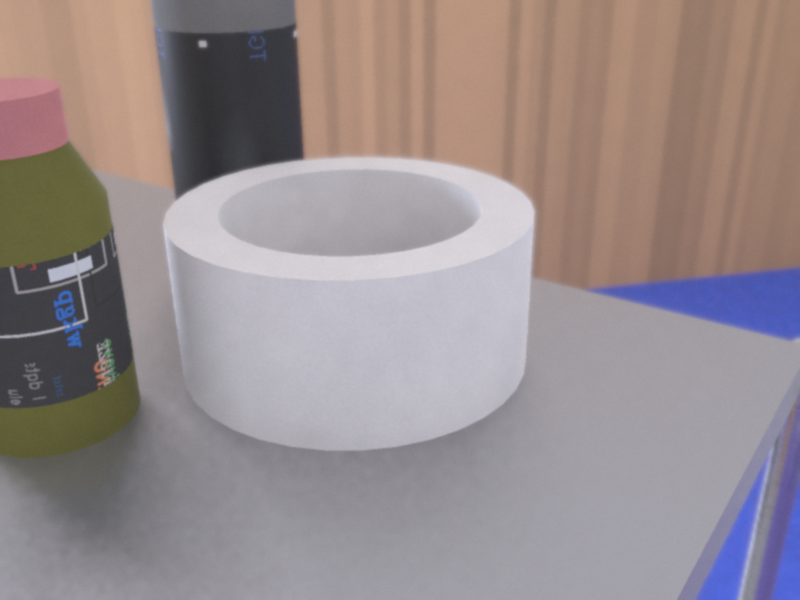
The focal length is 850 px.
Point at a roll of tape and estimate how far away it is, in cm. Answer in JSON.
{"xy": [351, 315], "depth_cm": 20.3}
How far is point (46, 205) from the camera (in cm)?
19.7
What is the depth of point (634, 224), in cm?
389.4
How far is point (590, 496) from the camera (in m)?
0.202
